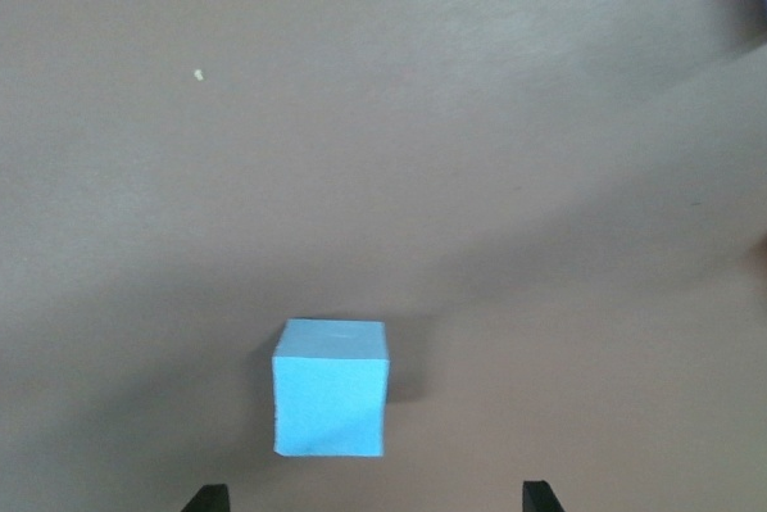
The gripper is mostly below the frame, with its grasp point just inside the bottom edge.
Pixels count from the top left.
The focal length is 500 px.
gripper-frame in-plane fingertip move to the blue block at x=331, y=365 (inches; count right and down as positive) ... -1.1, -0.8
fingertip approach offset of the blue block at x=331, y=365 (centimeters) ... 9.3
